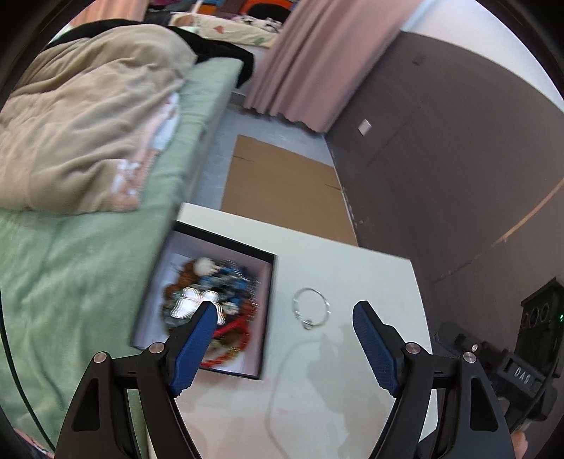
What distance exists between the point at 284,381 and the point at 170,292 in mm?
149

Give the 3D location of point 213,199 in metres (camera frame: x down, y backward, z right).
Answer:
(-0.188, -0.851, -0.292)

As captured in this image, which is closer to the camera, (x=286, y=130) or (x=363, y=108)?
(x=363, y=108)

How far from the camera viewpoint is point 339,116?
1.435 m

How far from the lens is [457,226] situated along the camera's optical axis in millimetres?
581

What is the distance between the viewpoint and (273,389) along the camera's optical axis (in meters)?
0.190

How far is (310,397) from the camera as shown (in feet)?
0.652

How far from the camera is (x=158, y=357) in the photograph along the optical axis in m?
0.065

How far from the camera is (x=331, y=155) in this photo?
1.470m

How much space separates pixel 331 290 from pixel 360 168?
106.5 centimetres

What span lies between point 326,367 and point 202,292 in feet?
0.553

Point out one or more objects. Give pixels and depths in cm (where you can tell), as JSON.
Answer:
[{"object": "dark brown wall", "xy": [440, 141], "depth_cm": 65.2}, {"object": "black jewelry box", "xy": [211, 243], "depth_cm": 19.6}, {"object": "white butterfly brooch", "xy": [192, 302], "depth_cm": 16.7}, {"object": "thin silver bracelet", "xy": [312, 307]}, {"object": "green sheet", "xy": [70, 264]}, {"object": "crumpled beige blanket", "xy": [88, 123]}]

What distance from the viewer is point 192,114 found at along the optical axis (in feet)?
1.275

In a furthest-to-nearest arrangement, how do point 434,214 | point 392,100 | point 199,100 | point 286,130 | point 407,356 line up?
1. point 286,130
2. point 392,100
3. point 434,214
4. point 199,100
5. point 407,356

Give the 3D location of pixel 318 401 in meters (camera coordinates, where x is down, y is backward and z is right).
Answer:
(0.178, -0.199, 0.040)

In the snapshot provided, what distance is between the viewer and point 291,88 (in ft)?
3.977

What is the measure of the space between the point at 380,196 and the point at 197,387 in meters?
1.058

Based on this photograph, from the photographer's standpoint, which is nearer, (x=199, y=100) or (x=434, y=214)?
(x=199, y=100)
